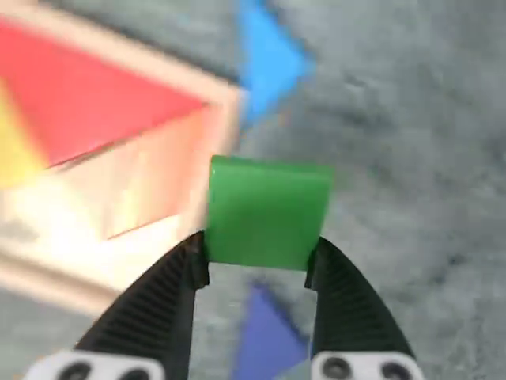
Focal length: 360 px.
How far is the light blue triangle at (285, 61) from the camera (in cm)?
13.6
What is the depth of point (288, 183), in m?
0.11
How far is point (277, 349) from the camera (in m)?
0.17
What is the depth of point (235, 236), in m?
0.12
